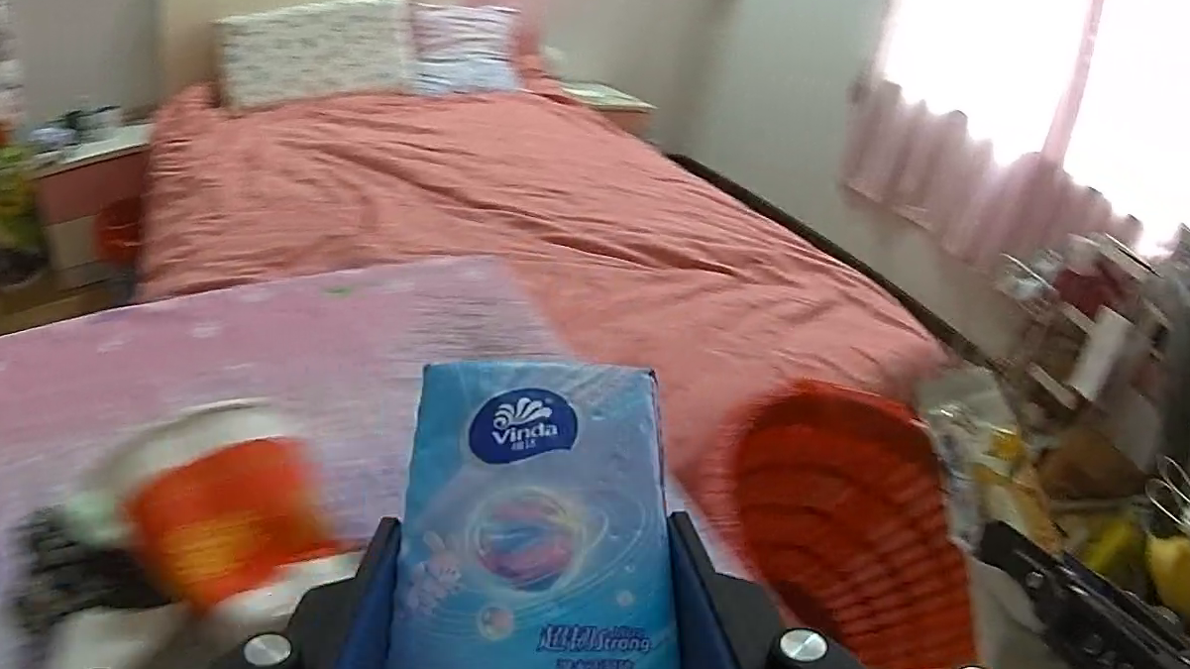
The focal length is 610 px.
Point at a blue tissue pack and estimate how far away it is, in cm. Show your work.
Position in the image: (534, 533)
Endpoints: (402, 531), (668, 540)
Size in the image = √((668 - 402)² + (540 - 531)²) = 266 px
Real size ≈ 4.6 cm
Distance = focal length · real size / size in the image = 610 · 4.6 / 266 = 10.5 cm
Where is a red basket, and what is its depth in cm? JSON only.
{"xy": [847, 533], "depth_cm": 49.8}
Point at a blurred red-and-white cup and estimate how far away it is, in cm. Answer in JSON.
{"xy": [225, 520], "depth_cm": 18.9}
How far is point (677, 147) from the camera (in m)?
3.07
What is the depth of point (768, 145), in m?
2.65
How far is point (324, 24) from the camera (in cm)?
165.3
